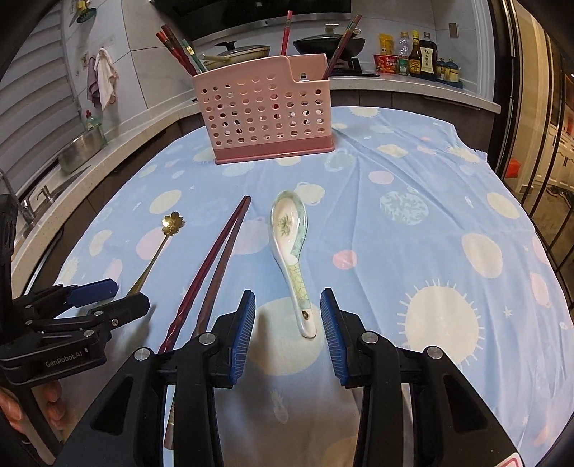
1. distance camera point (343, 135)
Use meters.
~0.331 meters.
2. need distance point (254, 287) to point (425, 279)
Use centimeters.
~12.7 centimeters.
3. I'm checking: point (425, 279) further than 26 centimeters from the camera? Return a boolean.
False
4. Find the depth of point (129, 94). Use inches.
~23.6 inches.
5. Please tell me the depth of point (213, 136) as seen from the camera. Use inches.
~11.5 inches.
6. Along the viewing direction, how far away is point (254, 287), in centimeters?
~15.9 centimeters.
